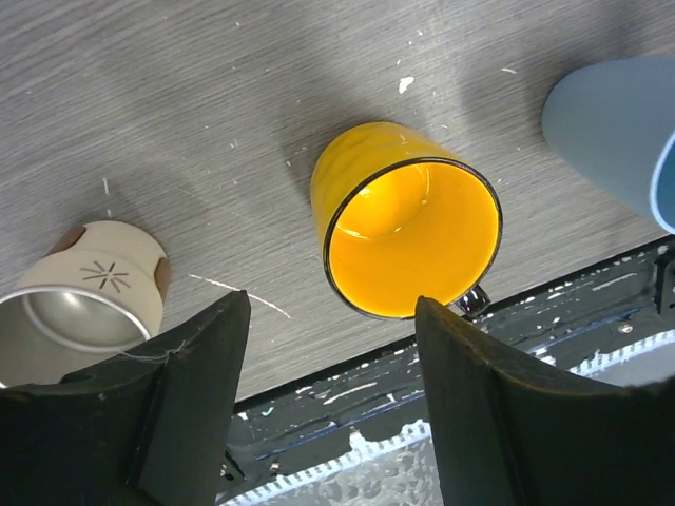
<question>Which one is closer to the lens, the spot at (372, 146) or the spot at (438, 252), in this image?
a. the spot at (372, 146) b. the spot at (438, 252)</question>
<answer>a</answer>
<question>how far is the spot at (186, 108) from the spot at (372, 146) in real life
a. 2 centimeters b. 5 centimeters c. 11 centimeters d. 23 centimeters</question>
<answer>c</answer>
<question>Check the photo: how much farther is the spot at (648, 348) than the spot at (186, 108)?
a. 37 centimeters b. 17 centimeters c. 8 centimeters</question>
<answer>b</answer>
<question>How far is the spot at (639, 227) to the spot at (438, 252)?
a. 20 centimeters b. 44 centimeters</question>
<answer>a</answer>
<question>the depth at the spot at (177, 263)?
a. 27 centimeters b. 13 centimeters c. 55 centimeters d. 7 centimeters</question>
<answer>a</answer>
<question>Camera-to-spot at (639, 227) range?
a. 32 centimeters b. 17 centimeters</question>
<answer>a</answer>
